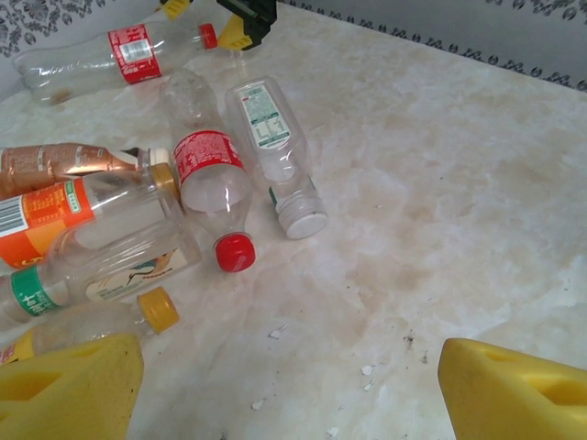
[request] Is the orange-label bottle @ x=33, y=217's pixel column index in the image lower than the white-capped bottle @ x=268, y=130's?
[reply] Yes.
[request] Wedging a spacer between the orange-label bottle @ x=33, y=217 and the white-capped bottle @ x=268, y=130, should it be placed just right or left of the white-capped bottle @ x=268, y=130 in the image?
[reply] Left.
